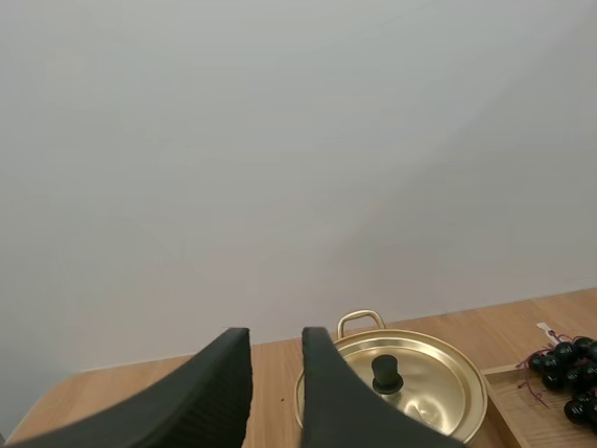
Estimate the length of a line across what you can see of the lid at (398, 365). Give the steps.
True size ≈ 16.4 cm
Opposite edges: (338, 335), (485, 408)
Apparent size = √((485 − 338)² + (408 − 335)²) = 164 px
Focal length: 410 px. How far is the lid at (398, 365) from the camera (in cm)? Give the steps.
Depth = focal length × true size ÷ apparent size = 410 × 16.4 ÷ 164 = 41.0 cm
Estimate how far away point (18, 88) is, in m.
0.42
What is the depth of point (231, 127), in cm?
45.2
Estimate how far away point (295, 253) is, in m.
0.52
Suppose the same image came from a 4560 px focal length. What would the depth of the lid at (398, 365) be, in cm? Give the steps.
Depth = focal length × true size ÷ apparent size = 4560 × 16.4 ÷ 164 = 456.0 cm
